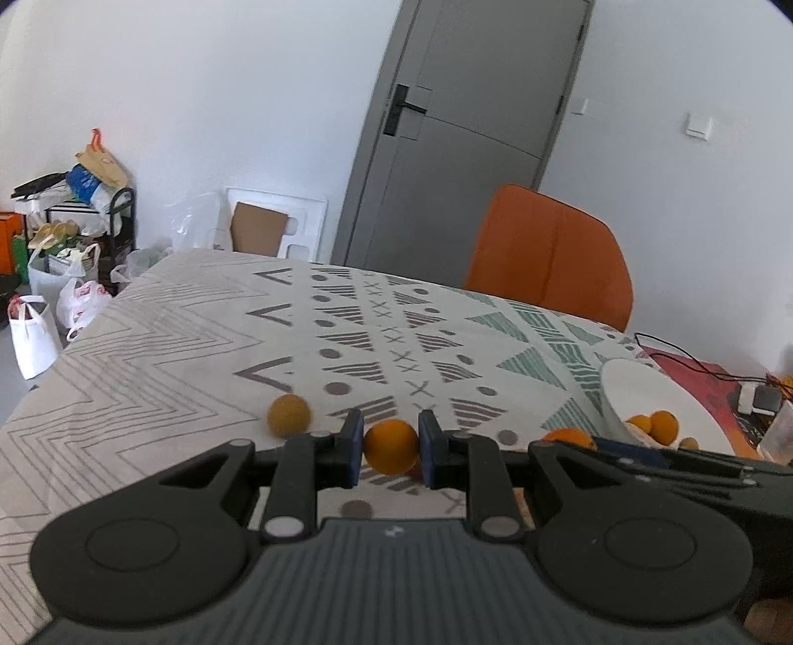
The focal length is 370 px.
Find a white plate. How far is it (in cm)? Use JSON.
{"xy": [634, 388], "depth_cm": 34.7}
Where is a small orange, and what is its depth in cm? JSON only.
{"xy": [392, 439], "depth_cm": 13.1}
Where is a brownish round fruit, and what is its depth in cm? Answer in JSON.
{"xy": [290, 413], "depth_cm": 20.8}
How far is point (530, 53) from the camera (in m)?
1.26
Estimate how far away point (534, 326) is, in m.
0.46
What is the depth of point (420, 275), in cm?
176.5
